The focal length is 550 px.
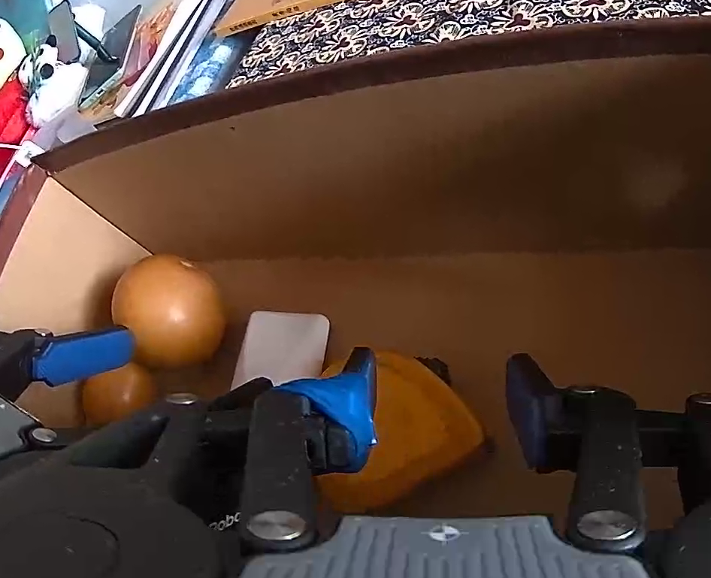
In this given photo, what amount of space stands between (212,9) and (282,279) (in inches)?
16.73

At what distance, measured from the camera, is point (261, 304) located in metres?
0.274

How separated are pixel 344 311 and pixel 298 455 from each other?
0.175 m

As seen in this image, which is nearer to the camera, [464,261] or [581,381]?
[581,381]

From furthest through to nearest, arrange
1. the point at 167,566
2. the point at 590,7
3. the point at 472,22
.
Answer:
the point at 472,22
the point at 590,7
the point at 167,566

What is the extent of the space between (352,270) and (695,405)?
19.0 centimetres

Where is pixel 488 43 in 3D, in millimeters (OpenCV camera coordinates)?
(35, -66, 139)

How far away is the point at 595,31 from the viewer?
0.124 metres

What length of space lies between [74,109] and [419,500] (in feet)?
1.882

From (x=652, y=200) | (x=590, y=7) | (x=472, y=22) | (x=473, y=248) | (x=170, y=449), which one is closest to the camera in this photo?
(x=170, y=449)

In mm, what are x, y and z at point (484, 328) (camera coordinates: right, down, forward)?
(50, 16, 214)

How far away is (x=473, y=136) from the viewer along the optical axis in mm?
170

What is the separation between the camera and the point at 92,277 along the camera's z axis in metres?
0.282

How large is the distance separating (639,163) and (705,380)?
0.078 m

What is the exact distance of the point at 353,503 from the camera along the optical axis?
0.187 m

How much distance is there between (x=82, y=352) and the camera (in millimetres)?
199

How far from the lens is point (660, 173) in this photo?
0.159 metres

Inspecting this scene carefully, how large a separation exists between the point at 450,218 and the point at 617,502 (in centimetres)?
16.4

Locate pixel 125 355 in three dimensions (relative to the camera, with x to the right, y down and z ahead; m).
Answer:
(-0.098, 0.030, 0.225)

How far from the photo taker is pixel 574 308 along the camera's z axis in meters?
0.199

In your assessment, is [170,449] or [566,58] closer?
[170,449]

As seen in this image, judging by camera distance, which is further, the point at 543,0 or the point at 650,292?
the point at 543,0

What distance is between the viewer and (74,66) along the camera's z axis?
23.06 inches
